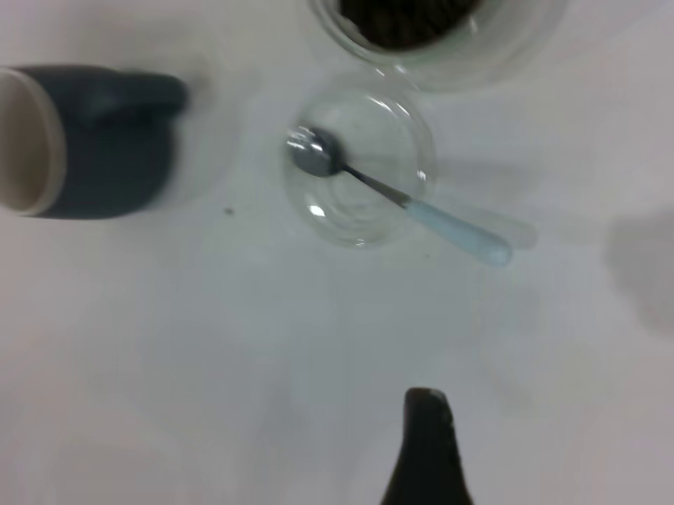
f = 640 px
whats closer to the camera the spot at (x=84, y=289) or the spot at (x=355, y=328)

spot at (x=355, y=328)

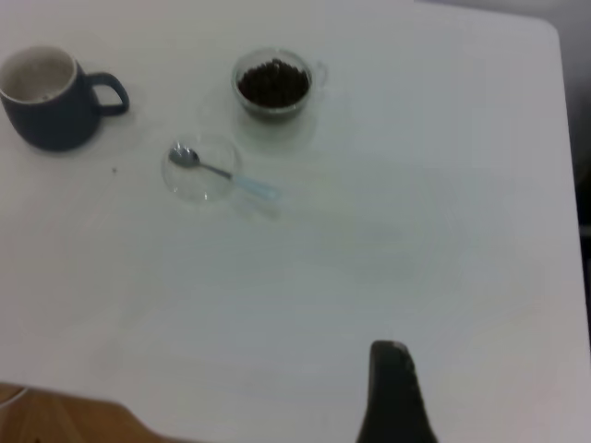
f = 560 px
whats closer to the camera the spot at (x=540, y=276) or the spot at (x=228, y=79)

spot at (x=540, y=276)

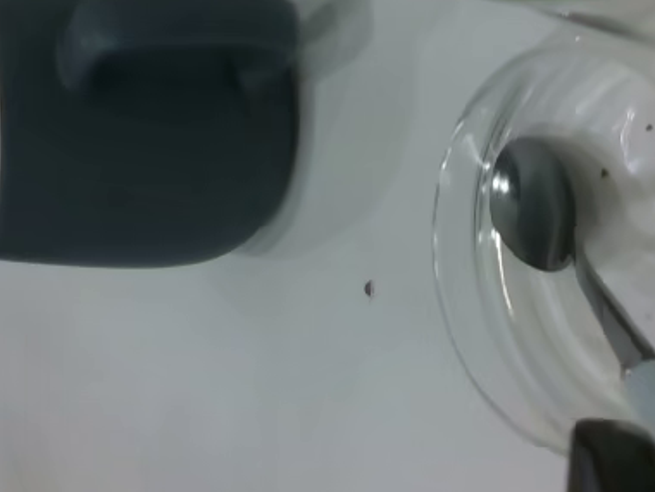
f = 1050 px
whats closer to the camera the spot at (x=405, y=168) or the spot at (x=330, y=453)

spot at (x=405, y=168)

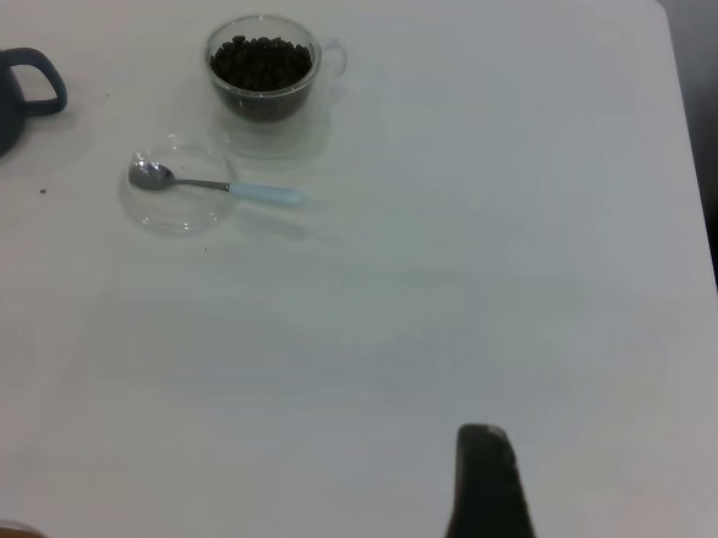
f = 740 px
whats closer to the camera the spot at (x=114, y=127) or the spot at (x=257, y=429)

spot at (x=257, y=429)

